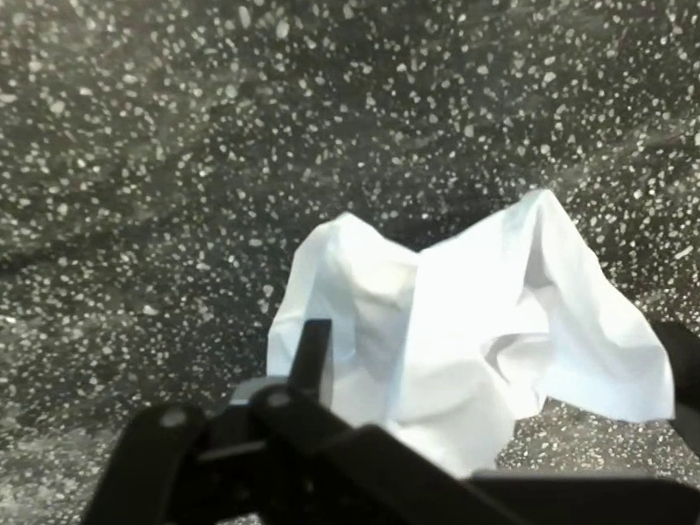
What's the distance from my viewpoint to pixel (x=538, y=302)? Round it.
0.16 m

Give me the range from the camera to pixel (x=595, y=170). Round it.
0.19 m

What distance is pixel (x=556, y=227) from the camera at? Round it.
0.15 m

